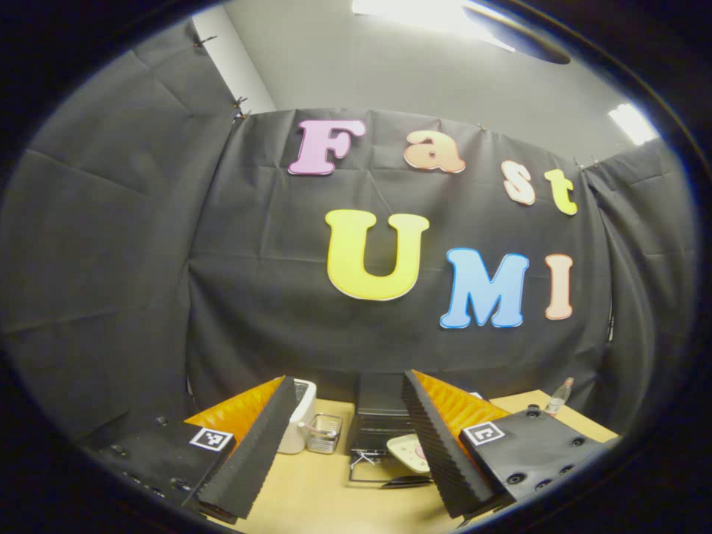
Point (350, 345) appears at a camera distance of 0.766 m.
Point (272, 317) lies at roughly 0.768 m from the camera.
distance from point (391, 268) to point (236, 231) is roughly 0.581 m
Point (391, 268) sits 0.800 m from the camera.
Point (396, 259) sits 0.800 m from the camera.
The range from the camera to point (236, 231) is 0.786 m.
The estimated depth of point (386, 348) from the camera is 0.766 m.
